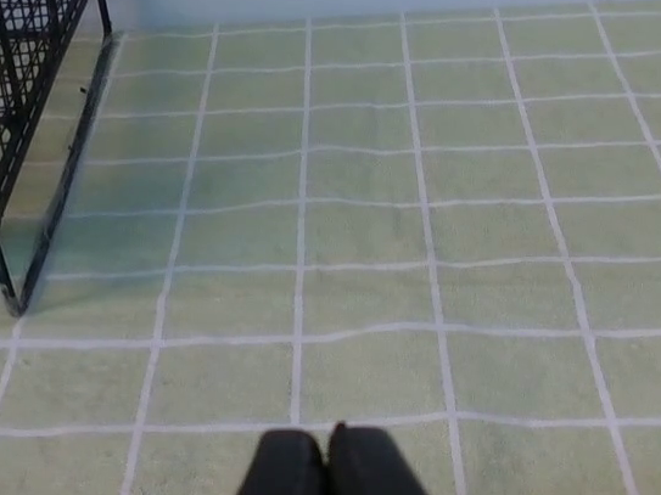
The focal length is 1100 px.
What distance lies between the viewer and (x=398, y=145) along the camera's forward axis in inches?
20.28

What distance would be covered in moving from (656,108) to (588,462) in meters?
0.240

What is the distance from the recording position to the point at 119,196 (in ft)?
1.568

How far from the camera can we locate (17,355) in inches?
15.37

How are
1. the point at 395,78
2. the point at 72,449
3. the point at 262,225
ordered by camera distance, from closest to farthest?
the point at 72,449
the point at 262,225
the point at 395,78

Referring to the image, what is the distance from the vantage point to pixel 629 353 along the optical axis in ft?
1.303

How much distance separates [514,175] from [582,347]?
0.115 meters

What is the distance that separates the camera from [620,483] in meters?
0.349

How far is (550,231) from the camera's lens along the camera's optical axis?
458mm

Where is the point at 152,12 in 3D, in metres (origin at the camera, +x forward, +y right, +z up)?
(0.635, -0.104, 0.137)

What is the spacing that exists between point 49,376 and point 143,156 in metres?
0.151

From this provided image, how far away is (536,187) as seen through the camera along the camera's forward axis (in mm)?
485

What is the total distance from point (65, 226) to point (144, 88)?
12.9cm

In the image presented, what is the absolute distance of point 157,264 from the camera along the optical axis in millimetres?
436

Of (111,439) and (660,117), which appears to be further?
(660,117)

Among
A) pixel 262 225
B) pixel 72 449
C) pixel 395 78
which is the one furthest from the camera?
pixel 395 78

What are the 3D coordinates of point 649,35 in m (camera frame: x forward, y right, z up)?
(0.604, 0.171, 0.114)

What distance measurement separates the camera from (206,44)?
606 mm

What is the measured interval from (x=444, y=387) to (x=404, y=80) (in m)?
0.230

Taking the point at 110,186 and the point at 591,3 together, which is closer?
the point at 110,186

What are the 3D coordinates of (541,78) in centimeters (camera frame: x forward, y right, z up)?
(56.7, 10.7, 8.6)

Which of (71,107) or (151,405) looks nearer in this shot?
(151,405)

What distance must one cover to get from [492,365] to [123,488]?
13.5 centimetres
